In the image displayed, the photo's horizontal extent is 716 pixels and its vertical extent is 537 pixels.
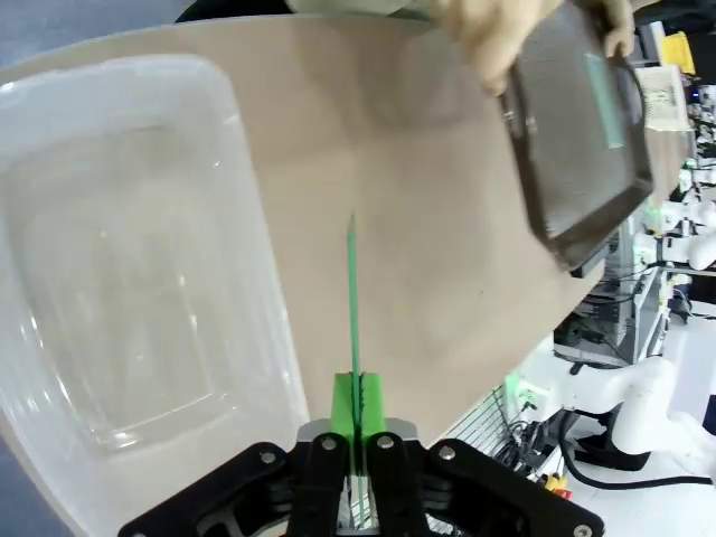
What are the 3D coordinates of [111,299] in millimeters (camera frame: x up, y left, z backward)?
(-22, 207, -294)

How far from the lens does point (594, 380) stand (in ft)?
2.704

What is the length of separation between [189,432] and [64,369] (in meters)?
0.135

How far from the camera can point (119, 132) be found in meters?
0.282

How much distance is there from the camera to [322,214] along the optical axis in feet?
1.362

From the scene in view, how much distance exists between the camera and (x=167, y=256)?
0.321m

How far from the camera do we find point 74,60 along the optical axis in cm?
24.6

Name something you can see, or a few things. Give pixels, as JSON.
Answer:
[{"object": "held PCB", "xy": [352, 303]}]

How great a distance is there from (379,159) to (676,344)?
241.6cm

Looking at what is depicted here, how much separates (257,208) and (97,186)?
0.486 ft

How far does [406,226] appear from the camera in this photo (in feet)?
1.606

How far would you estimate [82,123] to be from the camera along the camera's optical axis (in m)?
0.261

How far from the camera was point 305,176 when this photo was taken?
1.309 ft

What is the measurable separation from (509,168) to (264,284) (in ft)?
1.638

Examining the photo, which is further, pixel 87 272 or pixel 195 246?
pixel 195 246

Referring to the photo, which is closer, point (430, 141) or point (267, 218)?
point (267, 218)

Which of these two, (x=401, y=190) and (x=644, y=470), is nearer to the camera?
(x=401, y=190)

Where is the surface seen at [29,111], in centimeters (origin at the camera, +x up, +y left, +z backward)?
(10.5, 21.3, -18.2)
